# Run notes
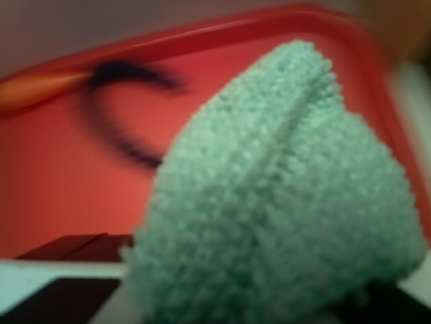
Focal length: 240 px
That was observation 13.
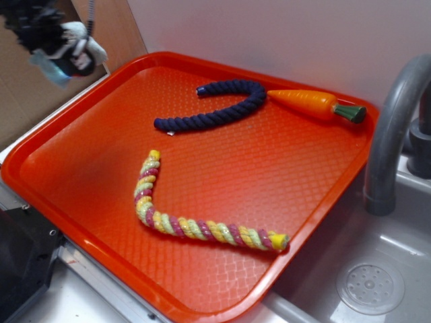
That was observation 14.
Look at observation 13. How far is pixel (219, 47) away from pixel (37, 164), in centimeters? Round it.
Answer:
19
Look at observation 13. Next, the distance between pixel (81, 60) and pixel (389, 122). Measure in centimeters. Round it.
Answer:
26
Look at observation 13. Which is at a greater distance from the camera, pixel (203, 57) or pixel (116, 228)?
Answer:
pixel (203, 57)
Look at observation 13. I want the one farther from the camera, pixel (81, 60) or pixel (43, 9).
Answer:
pixel (81, 60)
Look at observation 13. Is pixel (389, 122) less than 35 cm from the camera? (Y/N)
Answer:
Y
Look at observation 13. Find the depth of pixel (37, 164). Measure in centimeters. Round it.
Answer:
19
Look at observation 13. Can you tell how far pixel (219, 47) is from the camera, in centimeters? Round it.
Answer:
21
